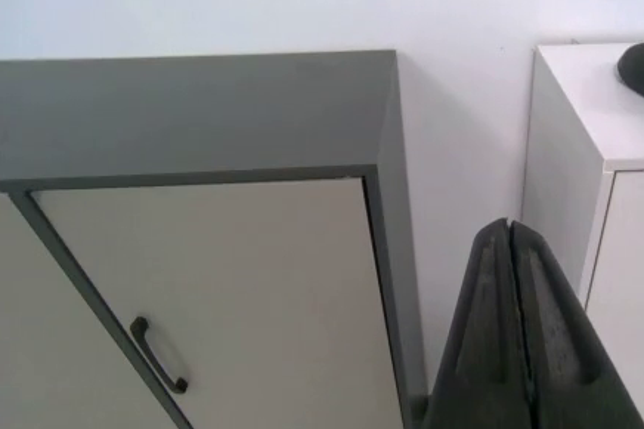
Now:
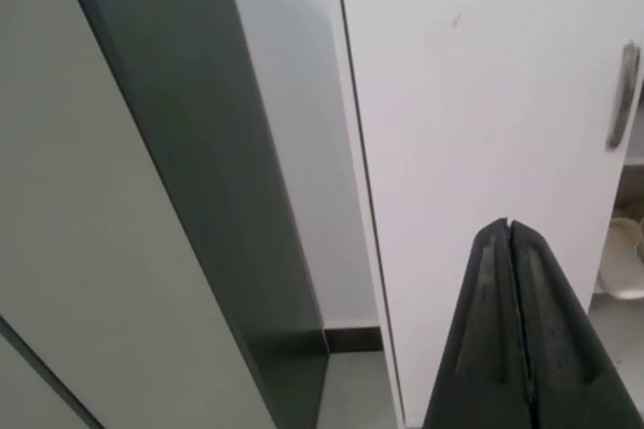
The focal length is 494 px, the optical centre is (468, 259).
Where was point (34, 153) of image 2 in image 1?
[279, 321]
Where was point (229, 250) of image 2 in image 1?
[409, 373]
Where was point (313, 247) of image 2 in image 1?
[433, 329]
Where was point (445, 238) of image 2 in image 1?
[638, 371]
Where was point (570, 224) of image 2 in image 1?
out of view
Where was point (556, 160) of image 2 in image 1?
out of view
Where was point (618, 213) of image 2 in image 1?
out of view
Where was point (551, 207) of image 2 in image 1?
out of view
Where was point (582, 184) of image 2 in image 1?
out of view
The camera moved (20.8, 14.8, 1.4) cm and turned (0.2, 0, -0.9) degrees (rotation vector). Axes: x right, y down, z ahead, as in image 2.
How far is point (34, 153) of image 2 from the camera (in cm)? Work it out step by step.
In image 1: (279, 321)
Lens distortion: small
With the camera's turn undone = (279, 321) rotated by (-0.2, 0, 0.9) degrees = (278, 320)
Disparity in x = 278 - 34 = 244 px
Pixels from centre = 278 - 468 = -190 px
Depth = (focal length · move right - pixels from centre · move ahead) / disparity = (494 · 20.8 - (-190) · 1.4) / 244 = (10275.2 - (-266)) / 244 = 10541.2 / 244 = 43.2 cm
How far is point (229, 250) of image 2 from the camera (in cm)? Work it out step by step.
In image 1: (409, 373)
Lens distortion: small
With the camera's turn undone = (409, 373) rotated by (-0.2, 0, 0.9) degrees = (407, 374)
Disparity in x = 407 - 229 = 178 px
Pixels from centre = 407 - 468 = -61 px
Depth = (focal length · move right - pixels from centre · move ahead) / disparity = (494 · 20.8 - (-61) · 1.4) / 178 = (10275.2 - (-85.4)) / 178 = 10360.6 / 178 = 58.2 cm
